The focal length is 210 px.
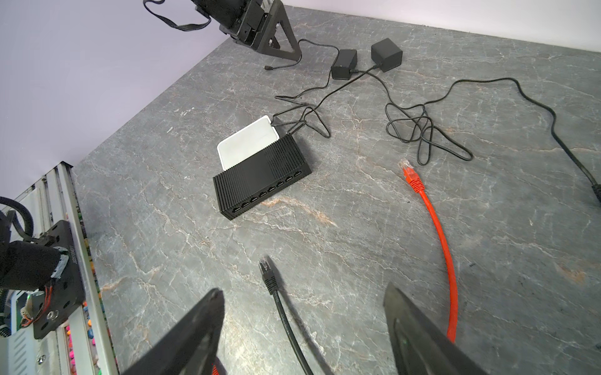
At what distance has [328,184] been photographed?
30.2 cm

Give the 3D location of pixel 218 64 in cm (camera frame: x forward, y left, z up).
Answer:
(56.9, 23.1, 29.3)

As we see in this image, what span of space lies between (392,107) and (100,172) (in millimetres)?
619

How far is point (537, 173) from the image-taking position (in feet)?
0.780

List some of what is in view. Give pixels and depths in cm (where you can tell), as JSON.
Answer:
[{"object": "white box", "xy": [247, 143], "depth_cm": 35.6}, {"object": "black switch", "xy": [260, 181], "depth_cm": 30.4}, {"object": "red cable", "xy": [442, 240]}]

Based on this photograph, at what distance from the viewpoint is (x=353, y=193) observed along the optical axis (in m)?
0.285

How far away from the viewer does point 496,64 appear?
1.065ft

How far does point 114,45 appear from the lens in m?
0.503

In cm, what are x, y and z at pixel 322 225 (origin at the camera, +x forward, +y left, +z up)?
(27.5, -2.5, -5.5)

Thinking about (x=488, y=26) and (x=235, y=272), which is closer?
(x=235, y=272)

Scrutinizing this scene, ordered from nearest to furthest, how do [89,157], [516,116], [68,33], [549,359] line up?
[549,359], [516,116], [68,33], [89,157]

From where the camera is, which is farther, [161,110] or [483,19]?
[161,110]

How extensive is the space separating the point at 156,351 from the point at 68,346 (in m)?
0.404

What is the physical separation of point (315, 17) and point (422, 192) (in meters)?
0.513

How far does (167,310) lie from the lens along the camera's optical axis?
0.277 m

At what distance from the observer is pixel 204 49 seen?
0.637 meters

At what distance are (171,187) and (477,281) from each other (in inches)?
18.06

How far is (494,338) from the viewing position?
185mm
